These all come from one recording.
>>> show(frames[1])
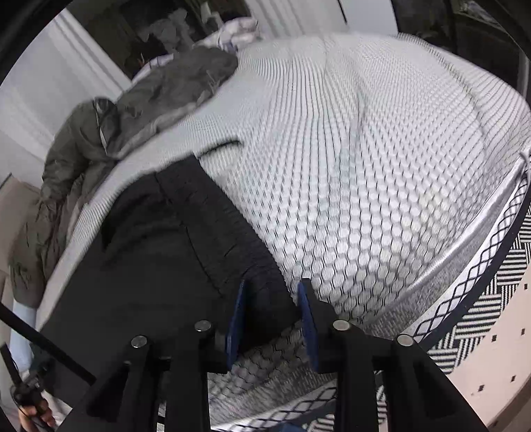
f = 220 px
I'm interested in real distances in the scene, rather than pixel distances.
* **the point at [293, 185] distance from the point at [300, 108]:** 14.6 cm
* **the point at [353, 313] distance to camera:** 11.9 cm
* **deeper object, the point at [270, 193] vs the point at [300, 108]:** The point at [300, 108]
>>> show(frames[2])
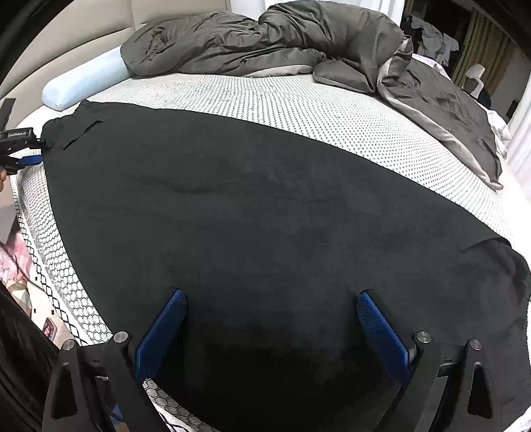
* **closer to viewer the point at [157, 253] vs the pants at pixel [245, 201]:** The point at [157, 253]
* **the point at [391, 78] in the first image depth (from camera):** 22.2 cm
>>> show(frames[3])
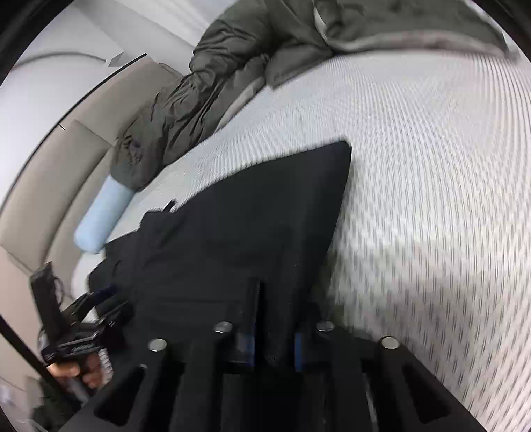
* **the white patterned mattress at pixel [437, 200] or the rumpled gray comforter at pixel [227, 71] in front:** The white patterned mattress
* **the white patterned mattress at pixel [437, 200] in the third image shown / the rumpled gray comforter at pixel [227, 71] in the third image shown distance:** 74.6 cm
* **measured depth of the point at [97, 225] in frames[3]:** 66.9 cm
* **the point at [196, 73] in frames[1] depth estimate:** 62.6 cm
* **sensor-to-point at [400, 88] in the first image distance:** 20.5 cm
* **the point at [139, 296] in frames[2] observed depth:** 11.5 cm
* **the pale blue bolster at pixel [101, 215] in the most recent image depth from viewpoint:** 69.5 cm
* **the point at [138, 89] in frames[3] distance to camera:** 131.4 cm
